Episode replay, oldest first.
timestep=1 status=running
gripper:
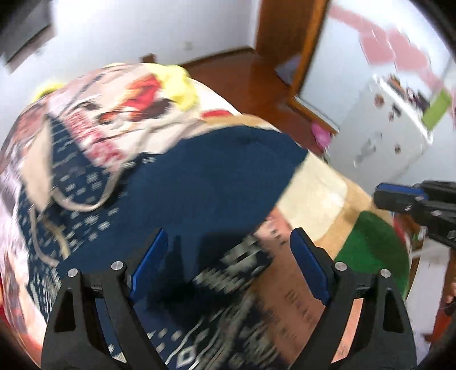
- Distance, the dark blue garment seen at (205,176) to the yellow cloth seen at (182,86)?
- Going straight from the dark blue garment seen at (205,176) to the yellow cloth seen at (182,86) covers 28.3 cm.
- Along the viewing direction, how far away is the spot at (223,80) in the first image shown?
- The distance between the camera and the spot at (223,80) in the first image shown comes out to 131.2 cm.
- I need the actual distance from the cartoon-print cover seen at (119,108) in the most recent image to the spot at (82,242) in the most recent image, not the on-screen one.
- Measured point to point, the cartoon-print cover seen at (119,108) in the most recent image and the spot at (82,242) in the most recent image are 25.5 cm apart.
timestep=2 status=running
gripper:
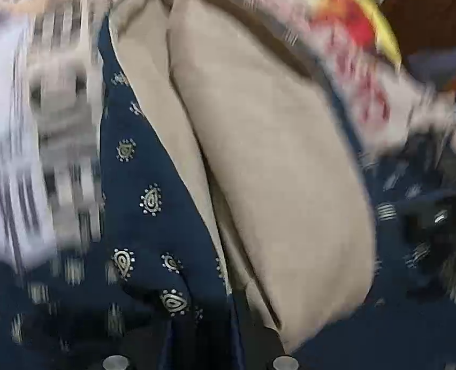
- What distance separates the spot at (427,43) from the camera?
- The depth of the spot at (427,43) is 156.7 cm.
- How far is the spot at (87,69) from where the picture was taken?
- The distance between the camera and the spot at (87,69) comes out to 19.3 cm.
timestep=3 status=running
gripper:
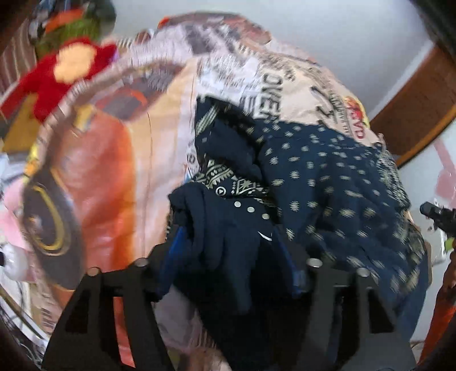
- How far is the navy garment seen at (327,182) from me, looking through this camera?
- In camera coordinates, the navy garment seen at (327,182) has a depth of 18.6 cm.
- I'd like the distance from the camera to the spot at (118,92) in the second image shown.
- The distance between the lens and the spot at (118,92) in the second image shown is 11.7 cm.
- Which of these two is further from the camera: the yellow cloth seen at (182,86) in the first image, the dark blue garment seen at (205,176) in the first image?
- Out of the yellow cloth seen at (182,86) in the first image and the dark blue garment seen at (205,176) in the first image, the one further from the camera is the yellow cloth.
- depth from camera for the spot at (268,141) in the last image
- Seen from the camera, the spot at (268,141) in the last image lies at a depth of 22.9 cm.
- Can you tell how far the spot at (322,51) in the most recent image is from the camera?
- The spot at (322,51) in the most recent image sits 105.7 cm from the camera.
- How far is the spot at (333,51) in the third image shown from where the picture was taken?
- The spot at (333,51) in the third image shown sits 102.6 cm from the camera.
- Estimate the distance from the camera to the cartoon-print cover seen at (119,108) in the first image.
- In camera coordinates, the cartoon-print cover seen at (119,108) in the first image has a depth of 27.6 cm.
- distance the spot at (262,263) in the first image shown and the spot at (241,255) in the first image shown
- The spot at (262,263) in the first image shown and the spot at (241,255) in the first image shown sit about 2.1 cm from each other.
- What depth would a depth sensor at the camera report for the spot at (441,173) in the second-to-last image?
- The z-distance from the camera to the spot at (441,173) in the second-to-last image is 22.4 cm.
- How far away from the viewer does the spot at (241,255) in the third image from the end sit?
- The camera is separated from the spot at (241,255) in the third image from the end by 14.7 cm.
